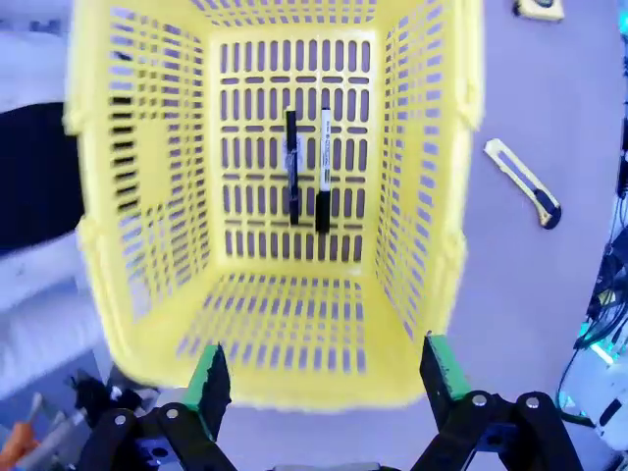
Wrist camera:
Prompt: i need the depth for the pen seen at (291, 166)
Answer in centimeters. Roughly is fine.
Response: 37 centimeters.

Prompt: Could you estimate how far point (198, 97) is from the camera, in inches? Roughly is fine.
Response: 13 inches.

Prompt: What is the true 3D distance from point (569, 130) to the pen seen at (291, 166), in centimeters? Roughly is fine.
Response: 35 centimeters.

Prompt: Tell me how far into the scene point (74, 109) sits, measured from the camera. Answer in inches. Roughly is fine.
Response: 7 inches.

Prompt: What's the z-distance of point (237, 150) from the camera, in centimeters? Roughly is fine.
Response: 38 centimeters.

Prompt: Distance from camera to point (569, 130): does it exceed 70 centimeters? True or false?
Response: False.

